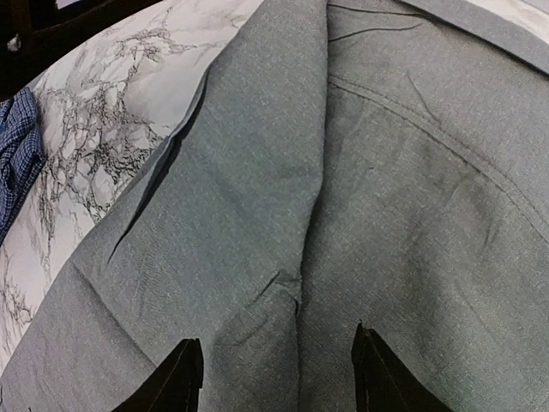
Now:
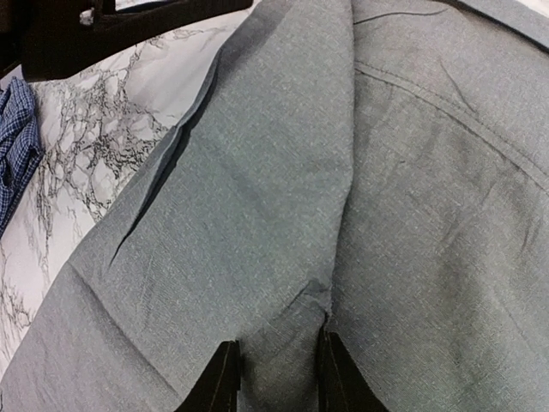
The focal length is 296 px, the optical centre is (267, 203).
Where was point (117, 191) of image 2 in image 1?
[115, 196]
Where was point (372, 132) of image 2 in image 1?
[344, 141]
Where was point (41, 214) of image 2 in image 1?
[44, 216]
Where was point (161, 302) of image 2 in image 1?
[154, 295]
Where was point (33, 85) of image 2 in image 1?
[35, 93]
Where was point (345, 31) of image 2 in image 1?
[319, 50]
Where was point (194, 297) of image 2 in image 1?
[182, 289]
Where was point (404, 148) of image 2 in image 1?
[373, 156]
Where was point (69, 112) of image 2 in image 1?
[70, 120]
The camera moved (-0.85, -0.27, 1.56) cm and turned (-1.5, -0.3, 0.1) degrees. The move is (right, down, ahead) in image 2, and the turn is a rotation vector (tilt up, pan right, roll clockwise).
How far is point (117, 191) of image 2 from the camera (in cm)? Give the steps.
In image 1: (115, 196)
Lens distortion: too large to triangulate
Estimated depth ≈ 18.1 cm
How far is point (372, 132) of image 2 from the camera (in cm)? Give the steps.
In image 1: (344, 141)
Lens distortion: too large to triangulate
Estimated depth ≈ 12.4 cm
